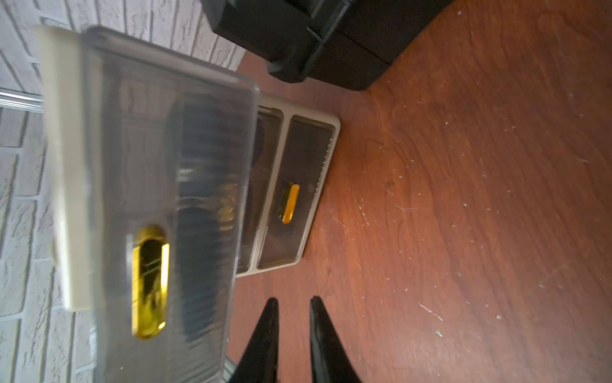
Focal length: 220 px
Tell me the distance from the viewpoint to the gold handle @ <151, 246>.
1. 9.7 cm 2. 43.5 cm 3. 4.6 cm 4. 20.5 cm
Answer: 1. 9.7 cm
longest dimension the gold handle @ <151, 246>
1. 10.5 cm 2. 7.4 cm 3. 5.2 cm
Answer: 3. 5.2 cm
